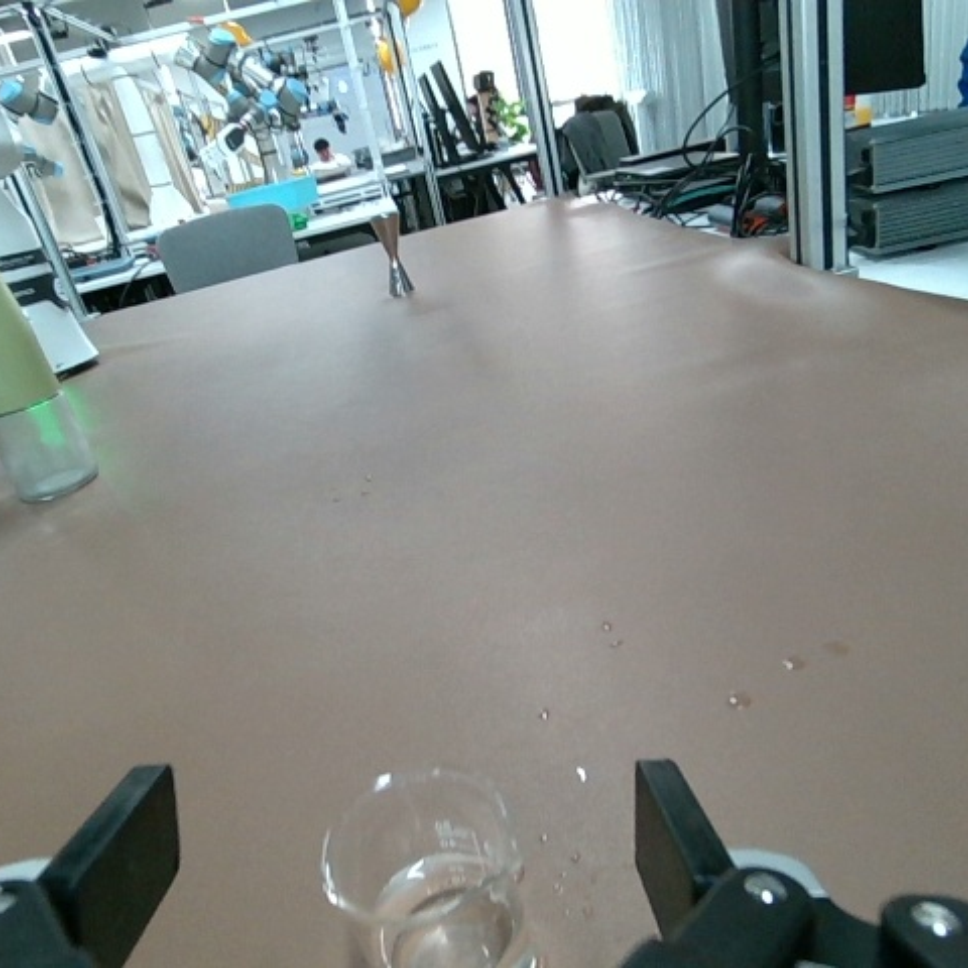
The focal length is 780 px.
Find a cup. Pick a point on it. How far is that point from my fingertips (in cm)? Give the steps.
Where the fingertips would meet: at (409, 771), depth ≈ 16.4 cm
Cup: at (422, 862), depth ≈ 26.4 cm
Forward = object depth - fingertip depth = 26.4 - 16.4 = 10.0 cm
Right of the fingertips ≈ -0.2 cm
Down from the fingertips ≈ 6.8 cm
Total distance = sqrt(forward^2 + right^2 + down^2) = sqrt(10.0^2 + (-0.2)^2 + 6.8^2) = 12.1 cm
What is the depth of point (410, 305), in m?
1.104
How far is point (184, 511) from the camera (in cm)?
59.9
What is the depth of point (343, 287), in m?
1.379
